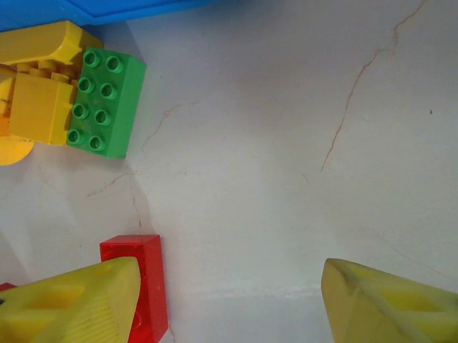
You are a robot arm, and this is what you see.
<question>Report the horizontal and vertical correction that brings the gripper in line with the red lego at pixel (150, 325).</question>
<answer>left by 0.048 metres / down by 0.085 metres</answer>
<question>can u tell if the green lego at pixel (111, 78) is left or right of gripper</question>
<answer>left</answer>
<question>How far forward until the jaws are level with the red lego at pixel (150, 325)?</question>
<answer>approx. 0.039 metres</answer>
